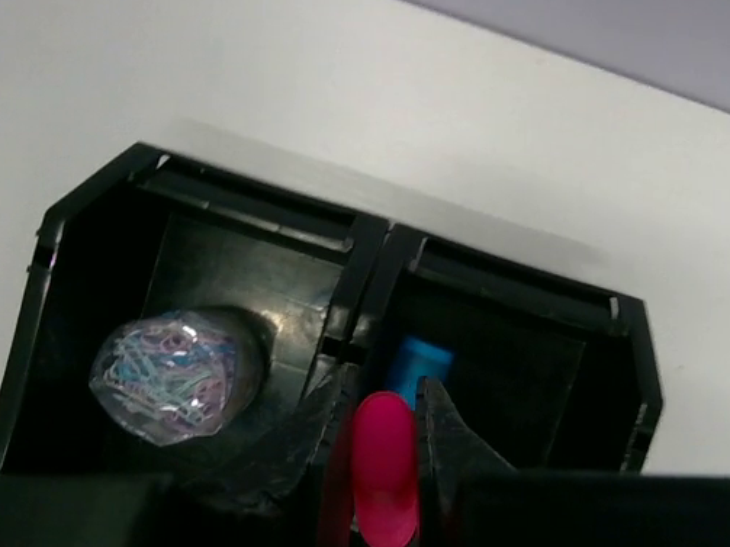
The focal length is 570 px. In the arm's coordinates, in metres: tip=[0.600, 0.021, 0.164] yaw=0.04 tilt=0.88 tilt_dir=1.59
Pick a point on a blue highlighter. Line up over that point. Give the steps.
Blue highlighter: pixel (418, 357)
Going straight down, the gripper lands at: (387, 386)
Gap right in the picture: about 0.013 m
Gap up in the picture: about 0.000 m
Picture right, in the arm's axes = (cos(yaw), sin(yaw)) = (cos(0.04), sin(0.04)) = (0.999, 0.040)
Picture up, in the arm's axes = (-sin(yaw), cos(yaw)) = (-0.040, 0.999)
Move = gap right * picture right + gap up * picture up = 0.013 * (0.999, 0.040) + 0.000 * (-0.040, 0.999) = (0.013, 0.001) m
Goal = tip + move = (0.600, 0.021) + (0.013, 0.001) = (0.613, 0.022) m
Distance to move = sqrt(0.013^2 + 0.001^2) = 0.013 m
Lined up to begin with (within 0.02 m)? 0.013 < 0.02, so yes
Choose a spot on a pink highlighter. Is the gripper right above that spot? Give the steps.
Pink highlighter: pixel (386, 498)
Going straight down, the gripper lands at: (387, 386)
Gap right in the picture: about 0.001 m
Gap up in the picture: about -0.023 m
Picture right, in the arm's axes = (cos(yaw), sin(yaw)) = (cos(0.04), sin(0.04)) = (0.999, 0.040)
Picture up, in the arm's axes = (-sin(yaw), cos(yaw)) = (-0.040, 0.999)
Move = gap right * picture right + gap up * picture up = 0.001 * (0.999, 0.040) + (-0.023) * (-0.040, 0.999) = (0.002, -0.023) m
Goal = tip + move = (0.600, 0.021) + (0.002, -0.023) = (0.602, -0.002) m
Distance to move = sqrt(0.002^2 + (-0.023)^2) = 0.023 m
Lined up (within 0.02 m)? 0.023 >= 0.02, so no
